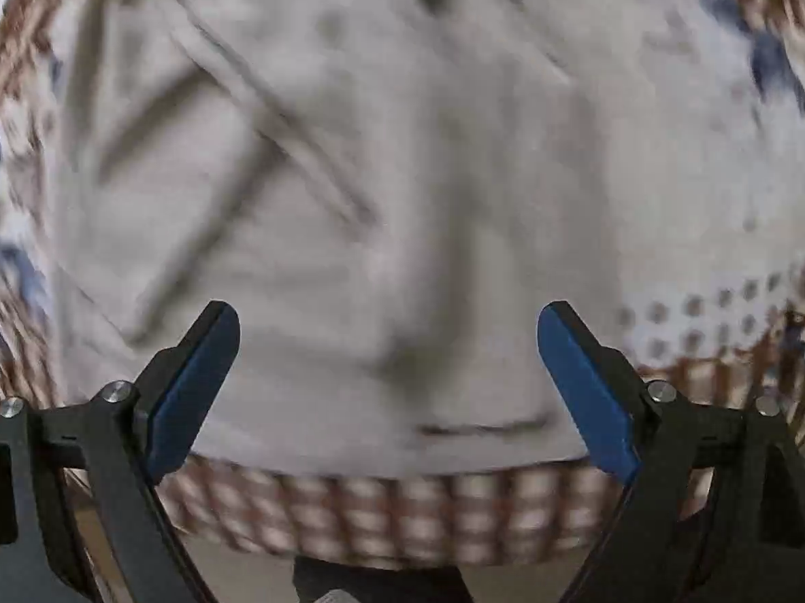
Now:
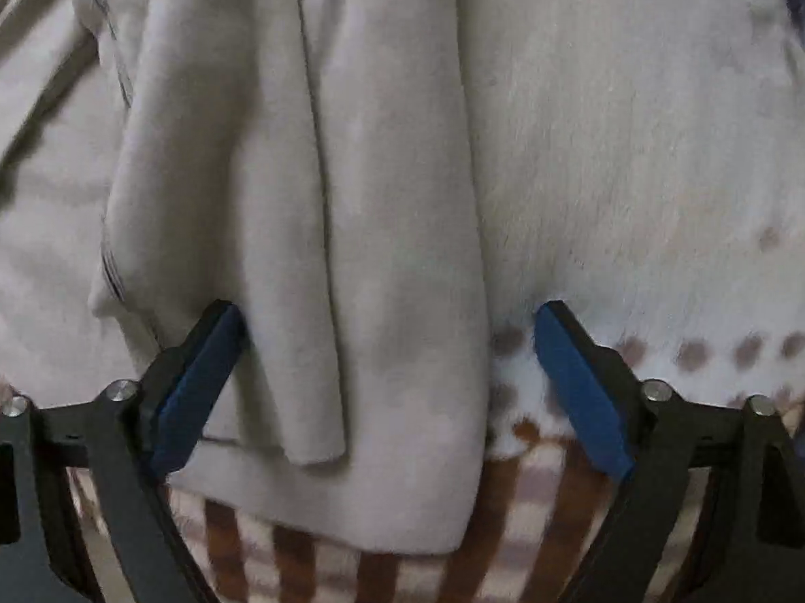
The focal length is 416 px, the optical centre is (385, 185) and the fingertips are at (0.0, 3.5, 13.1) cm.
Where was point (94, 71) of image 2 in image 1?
[279, 172]
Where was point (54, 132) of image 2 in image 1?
[242, 230]
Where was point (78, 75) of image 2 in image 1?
[258, 176]
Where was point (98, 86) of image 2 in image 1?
[289, 186]
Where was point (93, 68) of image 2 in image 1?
[277, 169]
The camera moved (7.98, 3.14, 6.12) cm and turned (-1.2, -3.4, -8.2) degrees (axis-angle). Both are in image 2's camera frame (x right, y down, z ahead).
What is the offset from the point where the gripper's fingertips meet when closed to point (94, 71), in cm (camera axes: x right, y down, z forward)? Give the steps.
Match in image 1: (279, 172)
Lens distortion: too large to triangulate
Estimated depth ~ 13.9 cm
Right of the camera ~ -12.3 cm
Down from the camera ~ -4.8 cm
Offset = (right, down, depth) - fingertips = (-12.3, -4.8, 13.9) - (0.0, 3.5, 13.1) = (-12.3, -8.3, 0.8) cm
Between the fingers? no
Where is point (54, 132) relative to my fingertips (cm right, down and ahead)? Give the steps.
Match in image 1: (242, 230)
Lens distortion: too large to triangulate
Estimated depth ~ 13.8 cm
Right of the camera ~ -14.4 cm
Down from the camera ~ -2.3 cm
Offset = (right, down, depth) - fingertips = (-14.4, -2.3, 13.8) - (0.0, 3.5, 13.1) = (-14.4, -5.8, 0.7) cm
Between the fingers? no
